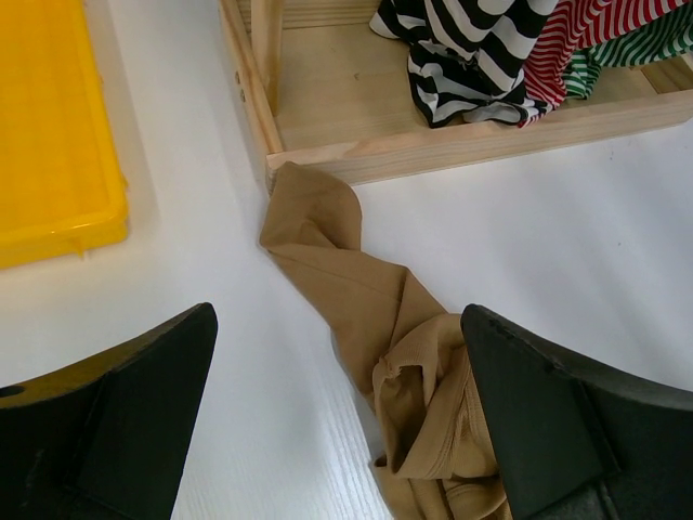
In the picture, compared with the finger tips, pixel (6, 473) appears lower.
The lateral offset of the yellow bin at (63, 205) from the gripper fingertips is 25cm left.
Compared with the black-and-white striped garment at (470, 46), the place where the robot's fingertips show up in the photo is lower.
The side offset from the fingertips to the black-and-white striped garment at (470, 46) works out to 10cm right.
